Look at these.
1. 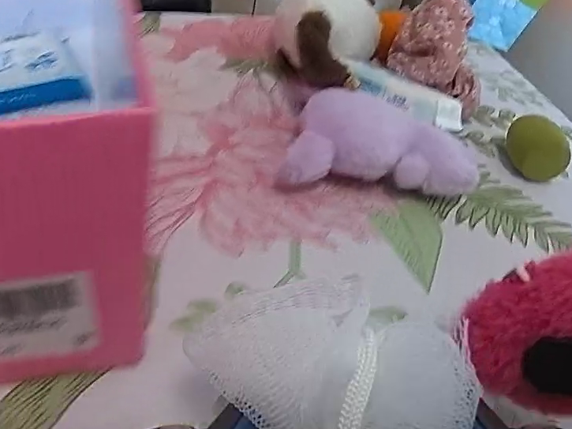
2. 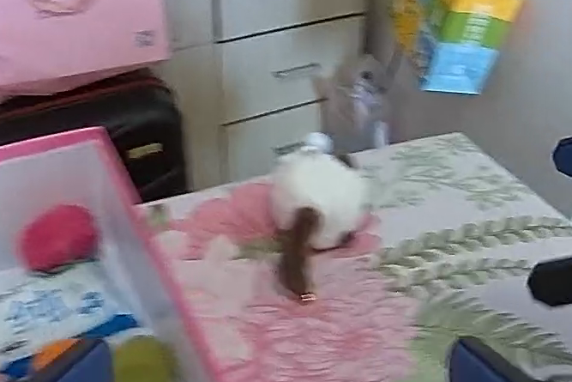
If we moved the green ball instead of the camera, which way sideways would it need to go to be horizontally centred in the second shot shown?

right

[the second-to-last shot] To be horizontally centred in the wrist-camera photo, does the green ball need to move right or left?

left

